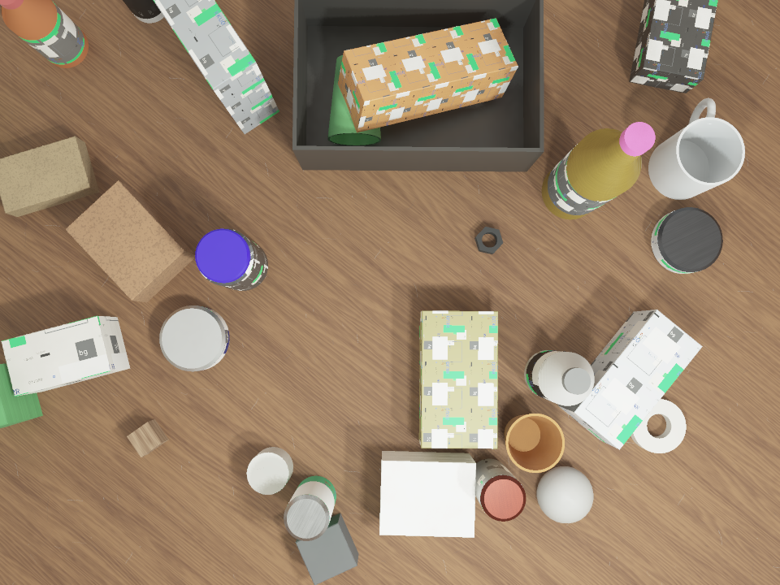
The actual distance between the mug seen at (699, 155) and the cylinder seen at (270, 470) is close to 698 mm.
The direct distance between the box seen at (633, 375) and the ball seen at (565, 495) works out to 169 mm.
